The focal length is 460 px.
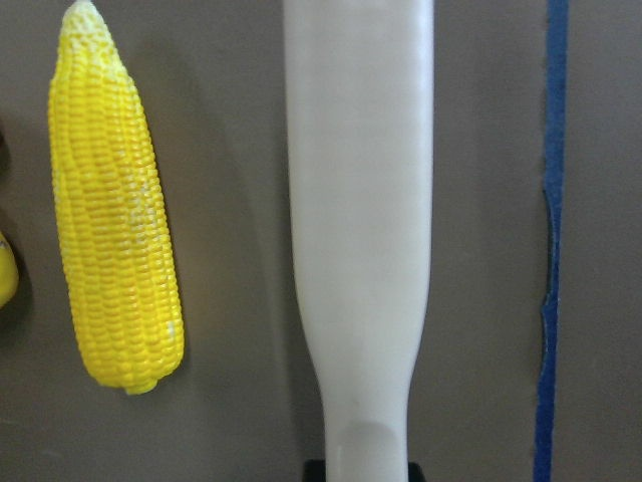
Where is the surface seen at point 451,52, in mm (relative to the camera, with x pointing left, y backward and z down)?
(-64, -228, -92)

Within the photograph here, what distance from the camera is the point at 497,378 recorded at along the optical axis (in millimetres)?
264

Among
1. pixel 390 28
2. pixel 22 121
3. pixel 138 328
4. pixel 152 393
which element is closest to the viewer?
pixel 390 28

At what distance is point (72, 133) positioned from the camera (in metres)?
0.205

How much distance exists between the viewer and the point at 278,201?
25.0 centimetres

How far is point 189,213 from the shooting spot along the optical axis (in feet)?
0.835

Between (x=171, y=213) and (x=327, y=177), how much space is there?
16.7 centimetres

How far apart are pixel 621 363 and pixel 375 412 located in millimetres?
210

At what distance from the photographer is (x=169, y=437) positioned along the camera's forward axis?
28.7 cm

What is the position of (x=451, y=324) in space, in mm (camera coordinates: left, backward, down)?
(-72, -259, 48)

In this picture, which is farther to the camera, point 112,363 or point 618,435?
point 618,435

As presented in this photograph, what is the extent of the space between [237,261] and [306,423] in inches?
4.21

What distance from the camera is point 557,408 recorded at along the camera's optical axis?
0.266m

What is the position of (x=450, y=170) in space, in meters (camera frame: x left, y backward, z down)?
(-0.067, -0.240, -0.036)

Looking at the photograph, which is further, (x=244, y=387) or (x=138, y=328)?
(x=244, y=387)

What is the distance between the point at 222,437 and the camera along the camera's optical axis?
284 mm

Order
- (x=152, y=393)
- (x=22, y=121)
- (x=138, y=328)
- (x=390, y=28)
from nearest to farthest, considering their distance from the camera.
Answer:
(x=390, y=28)
(x=138, y=328)
(x=22, y=121)
(x=152, y=393)

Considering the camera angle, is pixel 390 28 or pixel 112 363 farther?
pixel 112 363

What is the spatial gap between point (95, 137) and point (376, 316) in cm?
16.1

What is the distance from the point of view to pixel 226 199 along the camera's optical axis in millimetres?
251

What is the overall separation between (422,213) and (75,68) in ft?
0.580

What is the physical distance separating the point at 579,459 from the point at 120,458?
0.917 feet

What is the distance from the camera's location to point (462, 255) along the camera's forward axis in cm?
25.0
